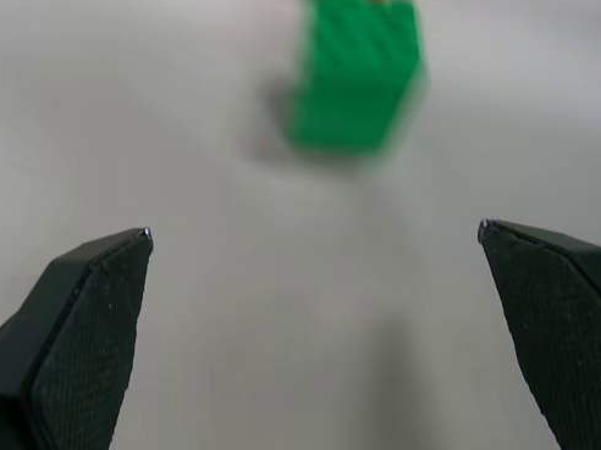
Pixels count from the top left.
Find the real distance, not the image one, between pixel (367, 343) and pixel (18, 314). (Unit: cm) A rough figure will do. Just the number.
8

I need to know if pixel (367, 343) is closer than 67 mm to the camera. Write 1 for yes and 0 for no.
0

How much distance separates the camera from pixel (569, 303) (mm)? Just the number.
75

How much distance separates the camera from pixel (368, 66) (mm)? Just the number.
133

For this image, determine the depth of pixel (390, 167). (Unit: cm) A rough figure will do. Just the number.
16

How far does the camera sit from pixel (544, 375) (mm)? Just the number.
80

